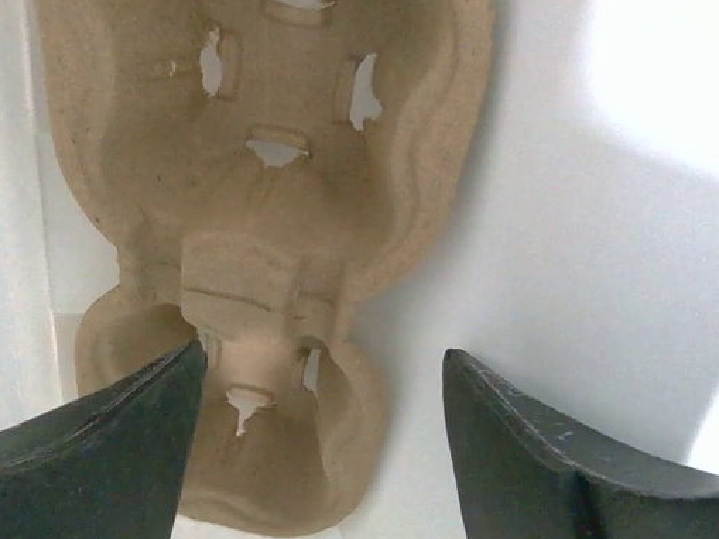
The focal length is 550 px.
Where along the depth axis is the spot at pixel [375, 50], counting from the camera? 13.1 centimetres
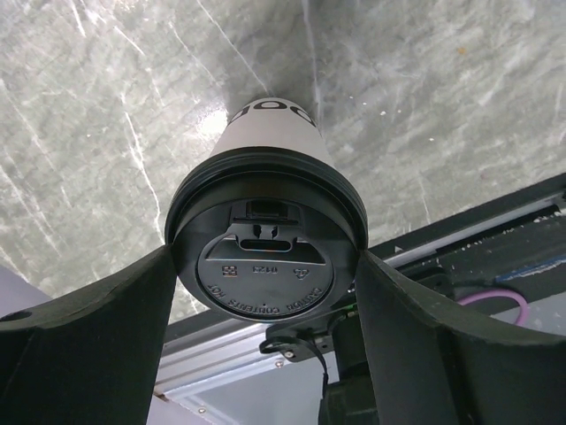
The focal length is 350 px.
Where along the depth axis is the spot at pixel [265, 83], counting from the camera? 22.4 centimetres
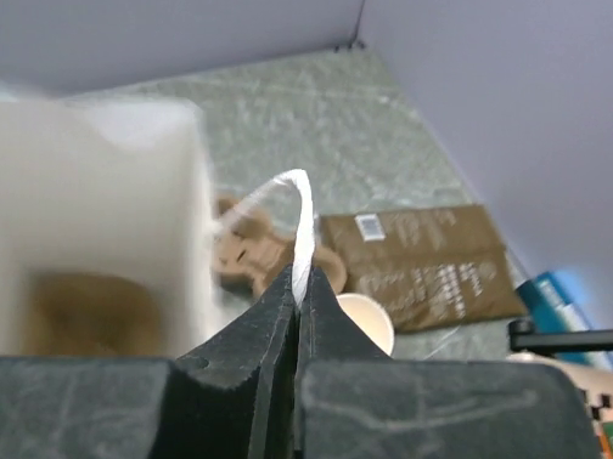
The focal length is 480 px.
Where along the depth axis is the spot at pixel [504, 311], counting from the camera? 68.8 centimetres
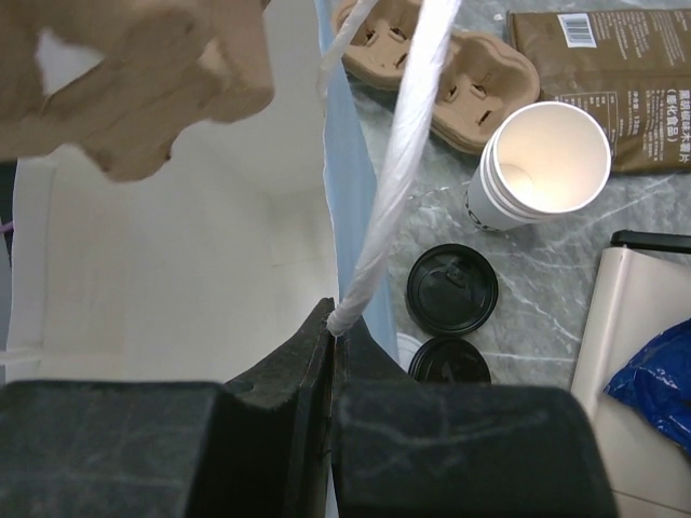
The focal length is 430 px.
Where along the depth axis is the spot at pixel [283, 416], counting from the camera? 4.7 centimetres
